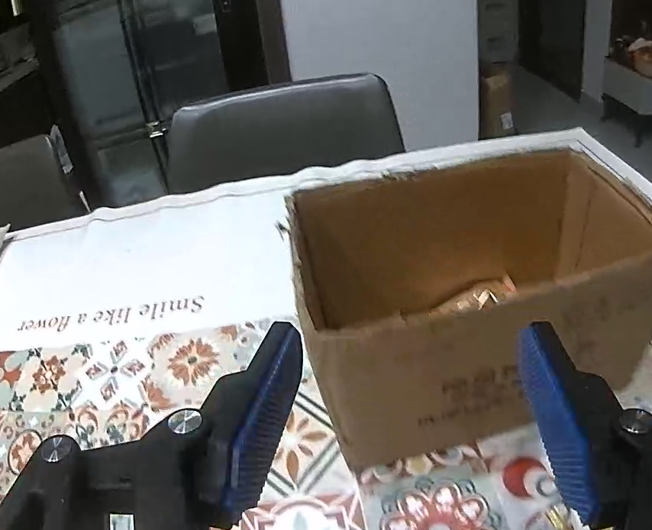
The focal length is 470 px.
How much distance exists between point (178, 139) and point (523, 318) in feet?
2.105

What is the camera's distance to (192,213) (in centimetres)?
65.6

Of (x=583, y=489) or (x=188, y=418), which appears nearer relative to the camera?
(x=583, y=489)

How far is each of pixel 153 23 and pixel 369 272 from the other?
134.0 cm

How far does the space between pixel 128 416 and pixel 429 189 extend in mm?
335

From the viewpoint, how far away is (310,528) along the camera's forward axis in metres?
0.296

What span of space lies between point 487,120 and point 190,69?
1041 mm

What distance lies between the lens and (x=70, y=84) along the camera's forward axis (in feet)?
4.567

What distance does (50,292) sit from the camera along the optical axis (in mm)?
565

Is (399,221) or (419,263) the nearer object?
(399,221)

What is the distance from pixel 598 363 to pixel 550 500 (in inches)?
4.11

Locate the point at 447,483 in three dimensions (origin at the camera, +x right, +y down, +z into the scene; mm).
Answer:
(80, 158, 303)

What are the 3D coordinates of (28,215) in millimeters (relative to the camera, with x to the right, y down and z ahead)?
(-586, -75, 779)

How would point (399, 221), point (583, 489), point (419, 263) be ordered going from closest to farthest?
1. point (583, 489)
2. point (399, 221)
3. point (419, 263)

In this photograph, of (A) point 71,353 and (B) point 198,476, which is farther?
(A) point 71,353

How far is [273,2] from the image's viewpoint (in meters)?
1.207

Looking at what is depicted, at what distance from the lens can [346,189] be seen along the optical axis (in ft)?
1.116

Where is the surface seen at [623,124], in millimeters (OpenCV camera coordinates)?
(1682, -787, 2200)

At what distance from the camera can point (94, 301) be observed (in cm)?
53.7

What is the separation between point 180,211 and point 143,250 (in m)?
0.092

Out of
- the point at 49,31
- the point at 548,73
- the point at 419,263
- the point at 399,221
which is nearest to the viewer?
the point at 399,221

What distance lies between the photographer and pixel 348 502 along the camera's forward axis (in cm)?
30.7

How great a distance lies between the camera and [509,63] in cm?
326.8
